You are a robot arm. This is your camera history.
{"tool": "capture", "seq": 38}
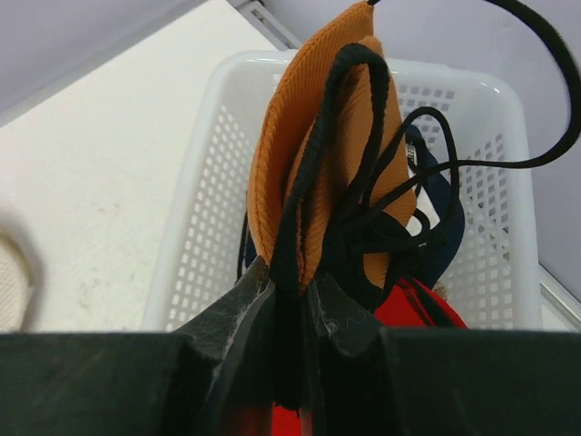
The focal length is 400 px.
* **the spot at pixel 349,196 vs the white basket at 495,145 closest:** spot at pixel 349,196
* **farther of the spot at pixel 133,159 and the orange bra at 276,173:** spot at pixel 133,159
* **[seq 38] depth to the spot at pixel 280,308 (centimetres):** 11.0
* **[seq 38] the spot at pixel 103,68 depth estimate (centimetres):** 48.2
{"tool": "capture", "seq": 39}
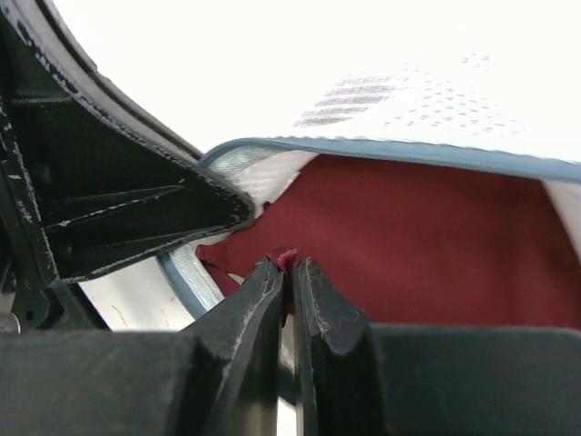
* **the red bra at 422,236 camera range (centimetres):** 17.9
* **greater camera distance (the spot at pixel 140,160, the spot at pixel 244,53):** spot at pixel 244,53
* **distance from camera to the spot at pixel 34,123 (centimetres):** 11.5
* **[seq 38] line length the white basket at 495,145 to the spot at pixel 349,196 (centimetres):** 24.1
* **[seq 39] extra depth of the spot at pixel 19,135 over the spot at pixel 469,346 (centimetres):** 7.6
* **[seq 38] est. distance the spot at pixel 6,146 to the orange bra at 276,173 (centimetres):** 46.4
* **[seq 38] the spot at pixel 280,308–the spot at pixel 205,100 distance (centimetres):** 26.4
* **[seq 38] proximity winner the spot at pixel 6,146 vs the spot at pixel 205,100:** spot at pixel 205,100
